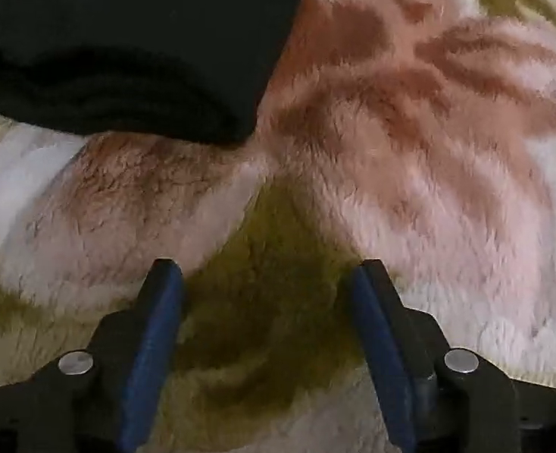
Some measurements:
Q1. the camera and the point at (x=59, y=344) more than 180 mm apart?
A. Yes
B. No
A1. B. No

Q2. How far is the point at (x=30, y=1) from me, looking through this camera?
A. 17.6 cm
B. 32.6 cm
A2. A. 17.6 cm

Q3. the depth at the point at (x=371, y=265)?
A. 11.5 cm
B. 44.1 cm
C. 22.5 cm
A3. A. 11.5 cm

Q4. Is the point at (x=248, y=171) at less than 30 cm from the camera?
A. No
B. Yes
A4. B. Yes

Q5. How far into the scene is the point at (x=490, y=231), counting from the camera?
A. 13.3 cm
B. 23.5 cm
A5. A. 13.3 cm

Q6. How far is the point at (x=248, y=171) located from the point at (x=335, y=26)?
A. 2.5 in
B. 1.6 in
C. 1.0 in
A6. A. 2.5 in

